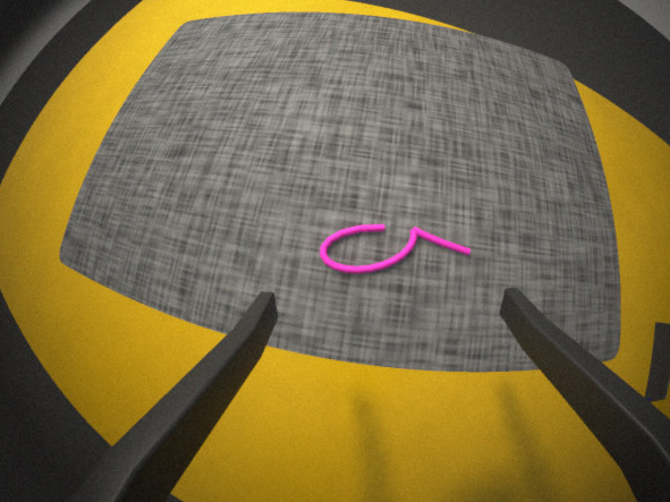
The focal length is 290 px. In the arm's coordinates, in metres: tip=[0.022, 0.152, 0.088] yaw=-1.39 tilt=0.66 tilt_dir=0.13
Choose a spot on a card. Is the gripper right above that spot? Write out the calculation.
Card: pixel (656, 346)
Where the gripper would land if it went straight down: (376, 313)
Offset right in the image ≈ 0.295 m
Offset up in the image ≈ -0.073 m
Image right, in the arm's axes = (cos(yaw), sin(yaw)) = (cos(-1.39), sin(-1.39)) = (0.180, -0.984)
Image up, in the arm's axes = (-sin(yaw), cos(yaw)) = (0.984, 0.180)
Move = offset right * image right + offset up * image up = 0.295 * (0.180, -0.984) + (-0.073) * (0.984, 0.180) = (-0.019, -0.303) m
Goal = tip + move = (0.022, 0.152) + (-0.019, -0.303) = (0.003, -0.151) m
Distance to move = sqrt((-0.019)^2 + (-0.303)^2) = 0.304 m
Lined up (within 0.02 m)? 0.304 >= 0.02, so no
